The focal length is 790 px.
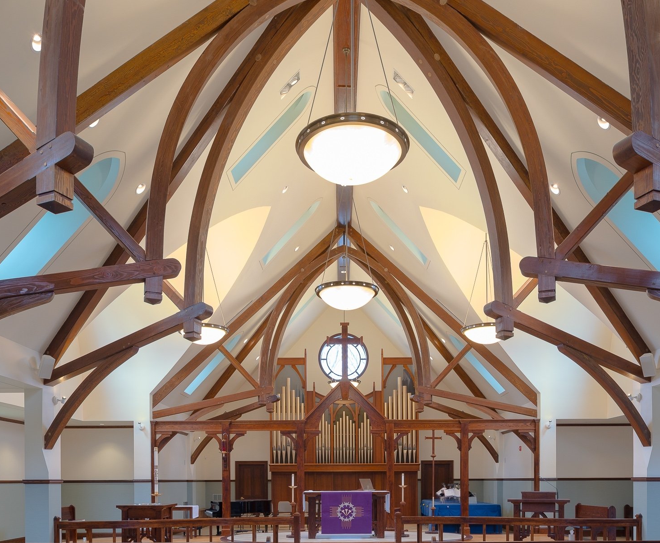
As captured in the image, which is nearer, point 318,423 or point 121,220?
point 121,220

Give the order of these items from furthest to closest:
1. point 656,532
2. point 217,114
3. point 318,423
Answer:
point 318,423, point 656,532, point 217,114

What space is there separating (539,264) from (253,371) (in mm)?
15621

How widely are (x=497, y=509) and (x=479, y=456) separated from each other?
8.23ft

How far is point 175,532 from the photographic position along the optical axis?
2027 cm

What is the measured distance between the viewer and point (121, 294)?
53.3 ft

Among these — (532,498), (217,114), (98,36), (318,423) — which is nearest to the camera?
(98,36)

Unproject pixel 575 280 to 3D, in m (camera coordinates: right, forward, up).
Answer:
(2.70, 8.71, -0.10)

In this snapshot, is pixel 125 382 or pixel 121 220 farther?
pixel 125 382

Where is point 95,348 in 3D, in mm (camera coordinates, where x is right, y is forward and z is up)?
(-5177, 17756, -1695)

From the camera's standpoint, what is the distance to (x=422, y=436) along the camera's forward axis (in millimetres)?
23523

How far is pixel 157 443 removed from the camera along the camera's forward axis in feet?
60.6

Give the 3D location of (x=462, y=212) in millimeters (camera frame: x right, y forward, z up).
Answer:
(2301, 13740, 1024)

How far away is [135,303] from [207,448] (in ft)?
28.1

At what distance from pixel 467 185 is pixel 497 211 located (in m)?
2.63

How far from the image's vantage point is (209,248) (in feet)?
53.3

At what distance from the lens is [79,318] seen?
13344 millimetres

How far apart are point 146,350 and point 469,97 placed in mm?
10055

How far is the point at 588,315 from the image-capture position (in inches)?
667

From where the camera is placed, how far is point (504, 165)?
10.9m

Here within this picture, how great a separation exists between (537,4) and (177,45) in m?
3.90

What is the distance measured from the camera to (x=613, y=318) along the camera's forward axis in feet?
42.9

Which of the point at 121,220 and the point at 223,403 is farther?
the point at 223,403
